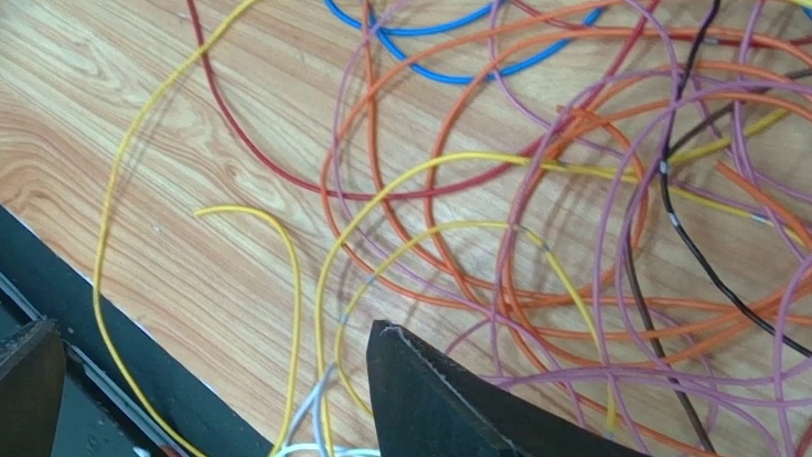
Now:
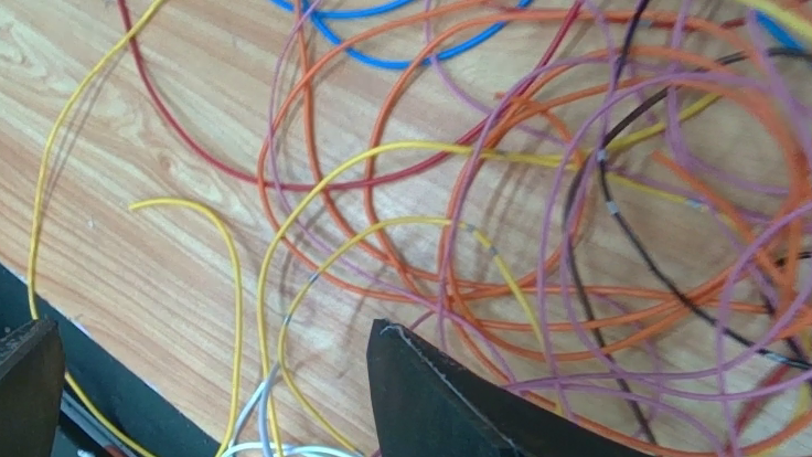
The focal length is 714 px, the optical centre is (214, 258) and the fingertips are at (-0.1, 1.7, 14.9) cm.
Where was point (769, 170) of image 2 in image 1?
out of view
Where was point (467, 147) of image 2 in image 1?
[526, 158]
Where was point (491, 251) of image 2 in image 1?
[550, 261]
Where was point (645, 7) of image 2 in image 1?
[711, 24]
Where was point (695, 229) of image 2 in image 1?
[760, 243]
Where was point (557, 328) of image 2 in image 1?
[614, 338]
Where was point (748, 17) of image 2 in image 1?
out of view
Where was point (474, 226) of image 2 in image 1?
[534, 237]
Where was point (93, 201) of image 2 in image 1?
[159, 207]
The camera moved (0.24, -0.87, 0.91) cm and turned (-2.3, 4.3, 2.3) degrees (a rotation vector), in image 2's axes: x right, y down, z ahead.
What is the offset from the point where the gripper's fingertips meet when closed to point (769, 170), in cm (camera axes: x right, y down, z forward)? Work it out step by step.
Match in image 1: out of view, so can't triangulate
Estimated depth ≈ 16.2 cm
Right of the camera ≈ 12.8 cm
Down from the camera ≈ -2.0 cm
Offset = (right, down, depth) - fingertips = (12.8, -2.0, 16.2) - (-0.1, 1.7, 14.9) = (12.9, -3.7, 1.3) cm
Between the fingers? no
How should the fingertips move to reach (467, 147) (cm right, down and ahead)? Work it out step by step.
Match in image 1: (526, 158)
Lens distortion: small
Corrected for the turn = (526, 158) rotated by (2.3, -4.3, -2.3) degrees = (461, 121)
Disparity in y = 121 - 147 = -26 px
Pixels from centre = 121 - 258 = -137 px
Depth = (focal length × move down - pixels from centre × move ahead) / disparity = (714 × (-0.87) - (-137) × 0.91) / (-26) = (-621.18 - (-124.67)) / (-26) = -496.51 / (-26) = 19.1 cm
Right of the camera = (x - centre x) × depth / focal length = (467 - 214) × 19.1 / 714 = 6.8 cm
Down from the camera = (y - centre y) × depth / focal length = (147 - 258) × 19.1 / 714 = -3.0 cm
Offset = (right, down, depth) - fingertips = (6.8, -3.0, 19.1) - (-0.1, 1.7, 14.9) = (6.9, -4.7, 4.2) cm
Between the fingers? no
